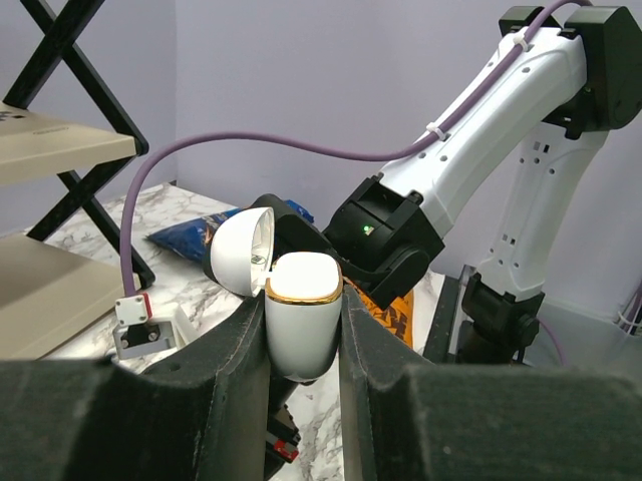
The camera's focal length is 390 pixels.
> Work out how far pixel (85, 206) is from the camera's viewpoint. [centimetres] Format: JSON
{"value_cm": 57.4}
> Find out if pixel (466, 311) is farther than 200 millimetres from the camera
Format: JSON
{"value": true}
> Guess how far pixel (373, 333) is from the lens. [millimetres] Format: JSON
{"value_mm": 96}
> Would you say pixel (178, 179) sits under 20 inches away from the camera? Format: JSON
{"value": false}
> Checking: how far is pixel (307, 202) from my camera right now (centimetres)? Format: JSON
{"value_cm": 90.5}
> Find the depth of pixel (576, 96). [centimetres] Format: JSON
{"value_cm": 33.4}
